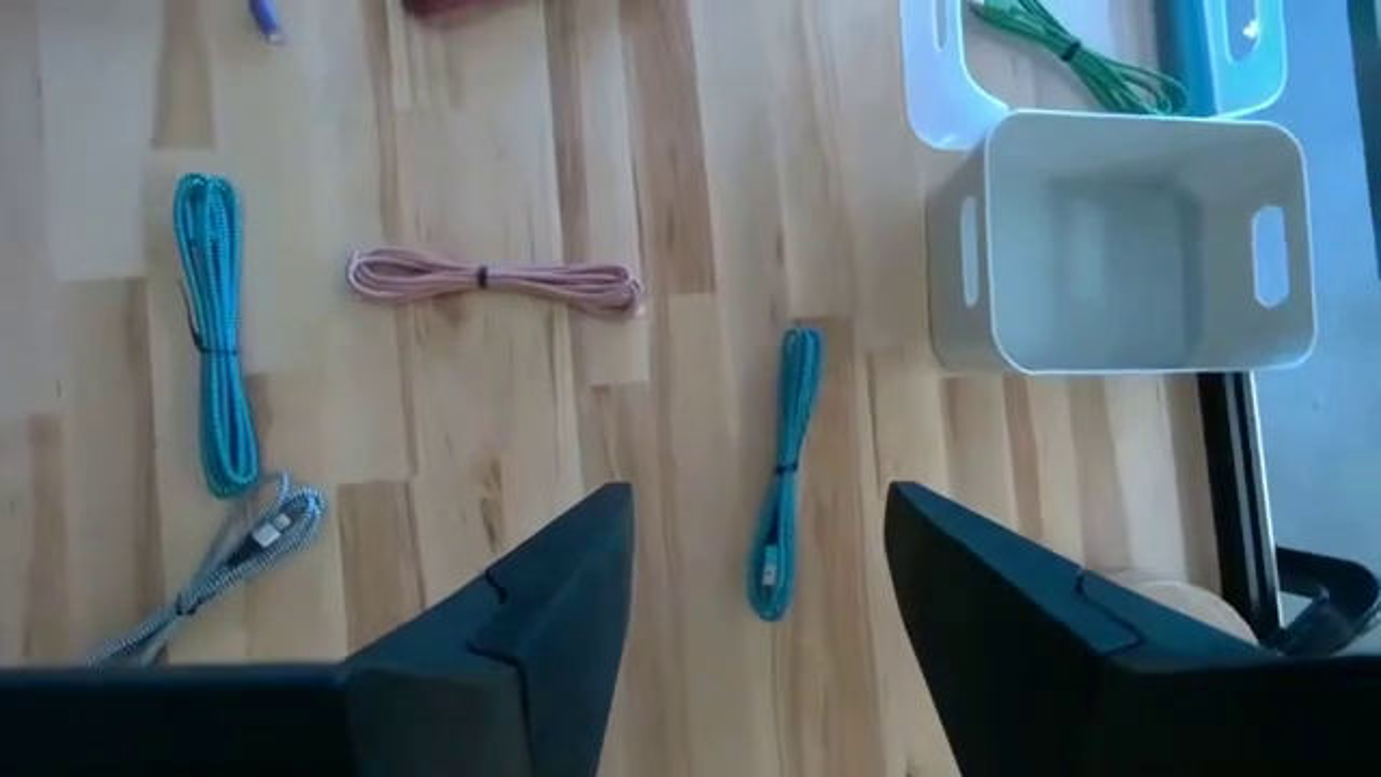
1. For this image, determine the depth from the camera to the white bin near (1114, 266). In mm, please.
455 millimetres.
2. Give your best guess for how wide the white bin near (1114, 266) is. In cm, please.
20.7 centimetres.
